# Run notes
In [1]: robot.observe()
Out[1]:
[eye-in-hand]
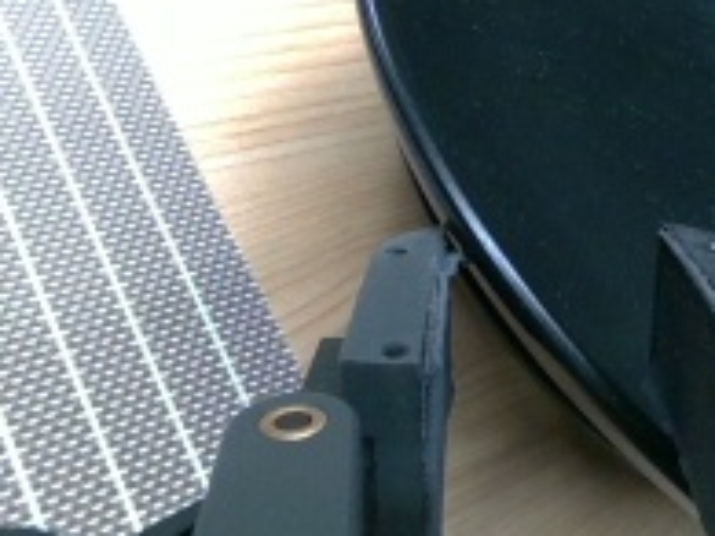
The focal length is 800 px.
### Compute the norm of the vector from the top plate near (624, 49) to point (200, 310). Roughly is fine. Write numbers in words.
thirteen centimetres

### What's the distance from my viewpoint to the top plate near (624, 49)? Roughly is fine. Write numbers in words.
twenty-one centimetres

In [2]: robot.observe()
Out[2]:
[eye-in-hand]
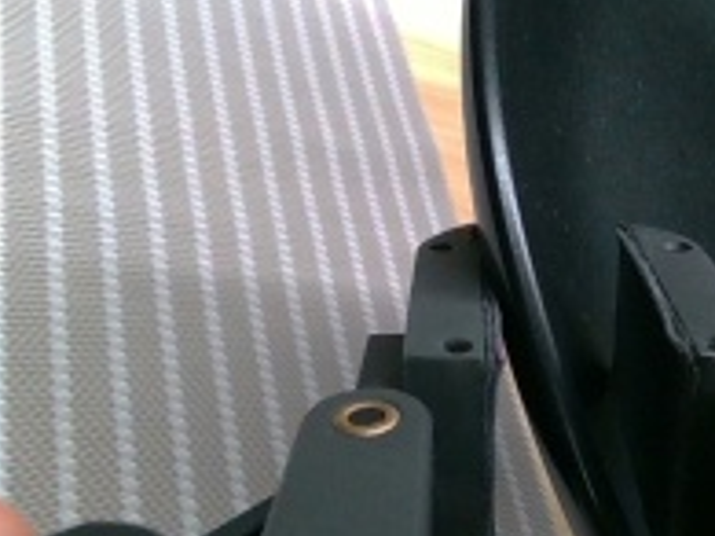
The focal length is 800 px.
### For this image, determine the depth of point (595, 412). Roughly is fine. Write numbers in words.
nine centimetres

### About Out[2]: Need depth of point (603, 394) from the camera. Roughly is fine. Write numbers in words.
ten centimetres

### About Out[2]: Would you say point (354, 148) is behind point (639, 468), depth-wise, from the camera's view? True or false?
true

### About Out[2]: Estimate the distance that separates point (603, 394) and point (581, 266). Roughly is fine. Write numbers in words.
four centimetres

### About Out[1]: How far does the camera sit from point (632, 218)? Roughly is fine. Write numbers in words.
eighteen centimetres

